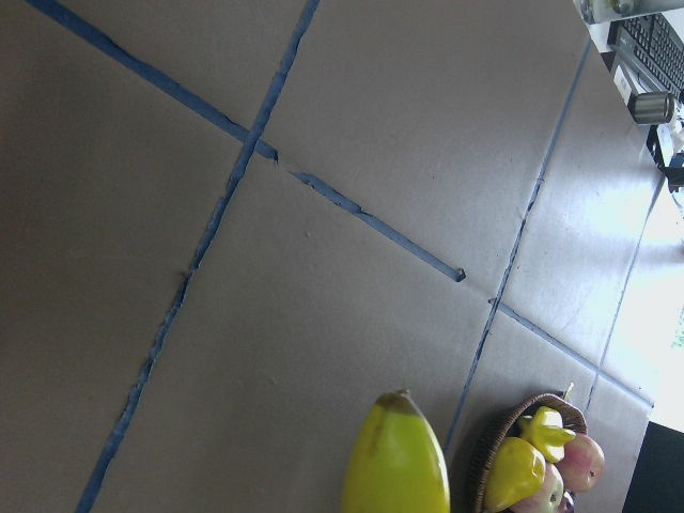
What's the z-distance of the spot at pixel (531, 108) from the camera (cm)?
Roughly 61.2cm from the viewpoint.
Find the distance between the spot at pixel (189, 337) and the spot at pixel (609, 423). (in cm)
Straight line: 92.2cm.
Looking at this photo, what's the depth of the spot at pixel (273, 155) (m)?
The spot at pixel (273, 155) sits about 0.380m away.
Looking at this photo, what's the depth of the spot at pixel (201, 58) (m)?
Estimated at 0.332m.
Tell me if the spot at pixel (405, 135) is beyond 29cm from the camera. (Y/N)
Y
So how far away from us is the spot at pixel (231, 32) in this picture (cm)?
Looks like 34.4cm.
